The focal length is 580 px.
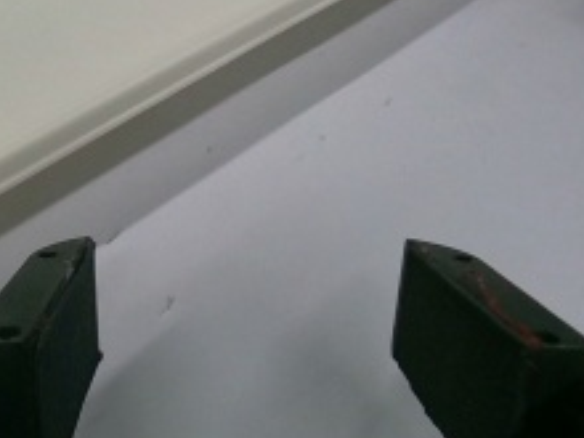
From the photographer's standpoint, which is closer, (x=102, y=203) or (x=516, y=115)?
(x=102, y=203)

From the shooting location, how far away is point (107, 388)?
106 millimetres

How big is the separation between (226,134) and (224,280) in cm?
4.5

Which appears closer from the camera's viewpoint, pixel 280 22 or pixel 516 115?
pixel 280 22

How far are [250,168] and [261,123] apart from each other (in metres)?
0.017

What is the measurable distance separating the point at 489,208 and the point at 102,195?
3.71 inches

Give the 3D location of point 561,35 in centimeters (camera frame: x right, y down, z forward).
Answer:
(8.3, -5.8, 20.2)

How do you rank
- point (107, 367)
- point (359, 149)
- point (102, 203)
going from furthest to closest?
point (359, 149) → point (102, 203) → point (107, 367)

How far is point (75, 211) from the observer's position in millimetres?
130

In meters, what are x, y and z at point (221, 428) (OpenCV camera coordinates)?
(-0.013, 0.039, 0.105)

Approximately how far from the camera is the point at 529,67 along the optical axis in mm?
189

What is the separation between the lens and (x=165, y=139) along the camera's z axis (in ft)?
0.487

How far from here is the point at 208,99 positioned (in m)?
0.160

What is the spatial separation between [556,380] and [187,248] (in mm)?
79

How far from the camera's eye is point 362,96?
0.558 feet

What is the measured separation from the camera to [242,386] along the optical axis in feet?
0.364

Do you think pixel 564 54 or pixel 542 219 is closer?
pixel 542 219

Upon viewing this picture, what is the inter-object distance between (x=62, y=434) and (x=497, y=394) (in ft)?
0.183

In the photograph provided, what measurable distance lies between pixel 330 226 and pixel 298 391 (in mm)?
42

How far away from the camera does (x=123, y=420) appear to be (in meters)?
0.102

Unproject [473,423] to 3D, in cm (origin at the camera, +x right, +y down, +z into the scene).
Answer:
(2.4, 2.7, 8.0)

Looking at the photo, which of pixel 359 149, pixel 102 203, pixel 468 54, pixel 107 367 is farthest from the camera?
pixel 468 54

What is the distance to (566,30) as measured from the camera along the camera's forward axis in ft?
0.669
